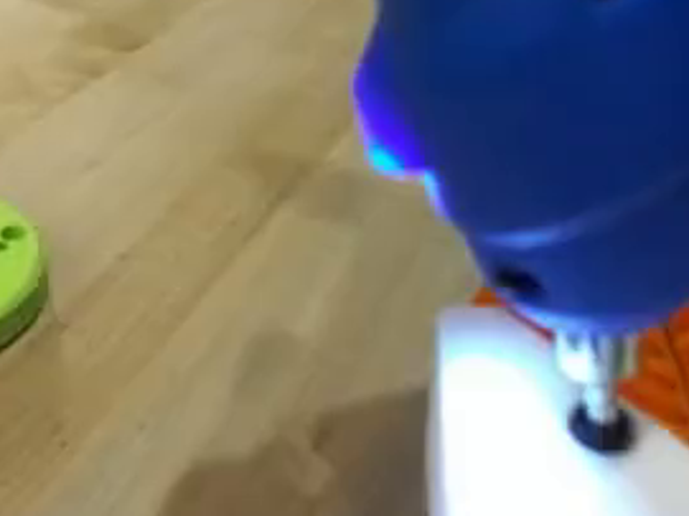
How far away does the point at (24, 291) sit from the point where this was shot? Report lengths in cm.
36.5 centimeters, roughly.

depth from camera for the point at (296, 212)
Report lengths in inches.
I'd say 17.7 inches.

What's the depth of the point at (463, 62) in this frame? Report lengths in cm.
I'd say 12.0 centimeters.

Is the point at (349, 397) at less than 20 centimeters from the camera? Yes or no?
No.

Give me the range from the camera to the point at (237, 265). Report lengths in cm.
Approximately 41.8 centimeters.

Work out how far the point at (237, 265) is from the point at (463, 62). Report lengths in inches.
Around 12.1 inches.

